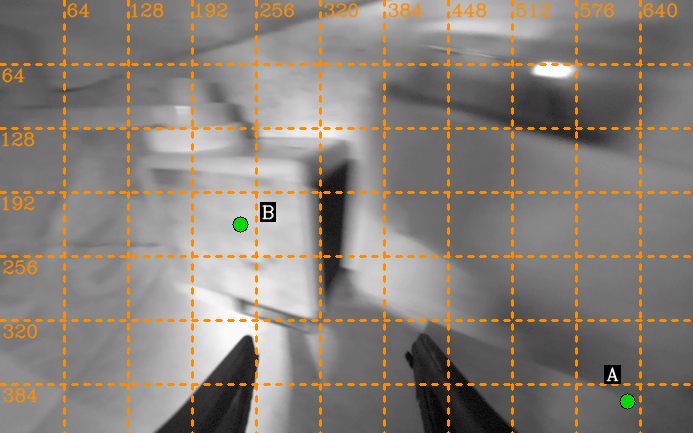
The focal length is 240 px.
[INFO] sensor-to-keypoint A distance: 7.8cm.
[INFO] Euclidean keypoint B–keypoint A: 13.7cm.
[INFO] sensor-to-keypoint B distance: 8.3cm.
